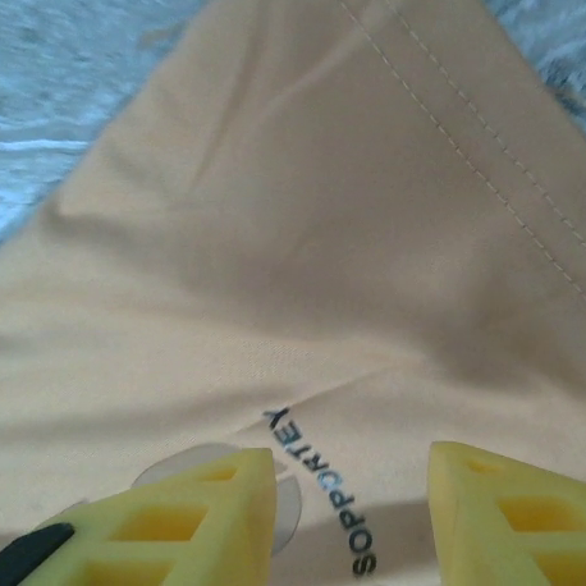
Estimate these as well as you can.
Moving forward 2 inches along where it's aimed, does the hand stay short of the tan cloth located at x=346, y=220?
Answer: No.
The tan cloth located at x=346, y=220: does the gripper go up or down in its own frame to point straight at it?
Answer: Up.
